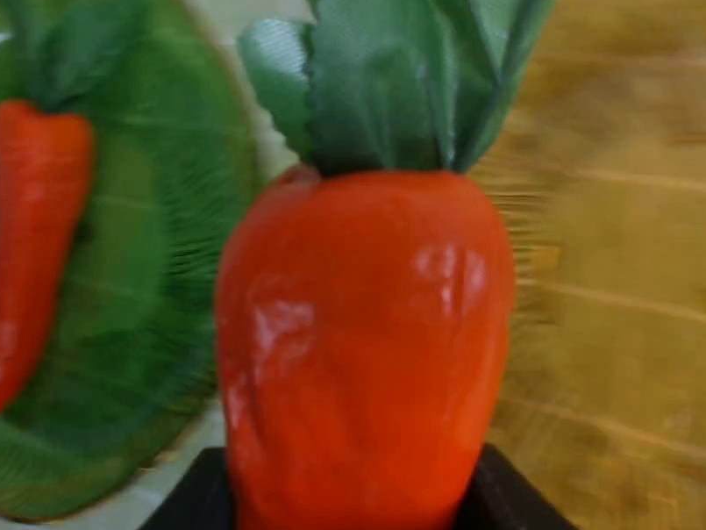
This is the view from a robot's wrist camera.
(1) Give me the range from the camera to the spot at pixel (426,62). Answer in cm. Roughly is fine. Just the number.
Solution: 9
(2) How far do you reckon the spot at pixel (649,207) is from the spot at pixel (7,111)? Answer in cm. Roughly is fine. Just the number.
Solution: 25
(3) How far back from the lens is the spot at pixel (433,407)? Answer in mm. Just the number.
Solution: 88
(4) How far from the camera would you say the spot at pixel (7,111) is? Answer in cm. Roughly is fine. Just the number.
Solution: 33
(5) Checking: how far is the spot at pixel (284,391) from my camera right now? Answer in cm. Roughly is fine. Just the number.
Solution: 9
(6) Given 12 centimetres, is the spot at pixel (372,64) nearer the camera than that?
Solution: yes
